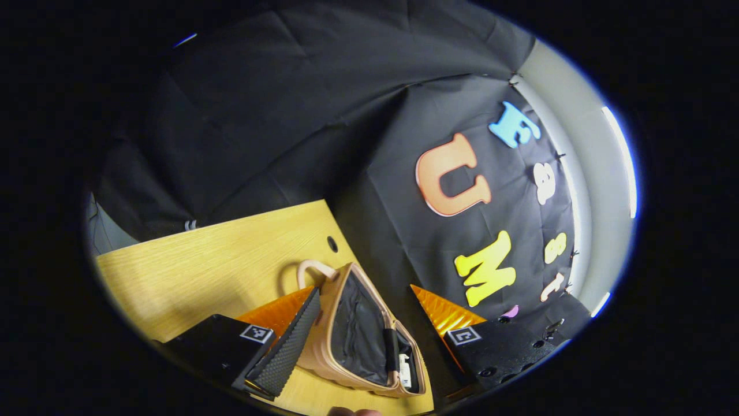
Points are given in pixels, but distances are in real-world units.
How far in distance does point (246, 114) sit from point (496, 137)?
86.9 centimetres

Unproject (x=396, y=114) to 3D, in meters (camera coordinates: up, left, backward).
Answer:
(0.369, -0.096, -0.534)

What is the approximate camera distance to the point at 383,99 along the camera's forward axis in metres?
0.509

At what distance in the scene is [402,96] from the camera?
519 mm

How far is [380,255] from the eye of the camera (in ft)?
2.007

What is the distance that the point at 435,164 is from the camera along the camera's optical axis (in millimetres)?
569

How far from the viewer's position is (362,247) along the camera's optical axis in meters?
0.611

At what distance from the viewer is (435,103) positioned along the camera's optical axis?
0.528 meters

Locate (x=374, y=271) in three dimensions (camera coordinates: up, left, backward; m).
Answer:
(-0.250, -0.022, -0.623)

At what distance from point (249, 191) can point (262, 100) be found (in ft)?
1.238

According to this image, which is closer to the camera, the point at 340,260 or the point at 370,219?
the point at 340,260

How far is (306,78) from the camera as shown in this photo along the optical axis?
331 millimetres

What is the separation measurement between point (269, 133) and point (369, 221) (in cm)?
44.3

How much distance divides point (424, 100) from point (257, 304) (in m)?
0.754

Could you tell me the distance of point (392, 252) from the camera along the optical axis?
1.996 ft

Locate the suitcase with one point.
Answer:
(364, 329)

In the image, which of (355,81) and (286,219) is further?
(355,81)

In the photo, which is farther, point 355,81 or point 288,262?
point 355,81
